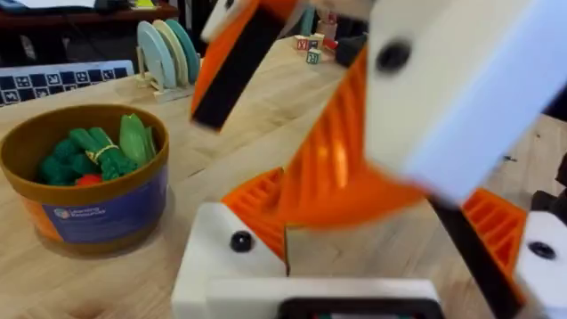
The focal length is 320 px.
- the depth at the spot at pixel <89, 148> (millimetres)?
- 311 millimetres
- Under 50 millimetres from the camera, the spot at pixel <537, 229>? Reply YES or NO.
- NO
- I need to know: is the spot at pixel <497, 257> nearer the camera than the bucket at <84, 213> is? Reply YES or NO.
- YES
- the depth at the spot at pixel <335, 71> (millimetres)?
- 817 millimetres
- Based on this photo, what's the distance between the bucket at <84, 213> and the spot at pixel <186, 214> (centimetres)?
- 12.1 centimetres
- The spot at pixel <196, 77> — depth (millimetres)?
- 591 millimetres
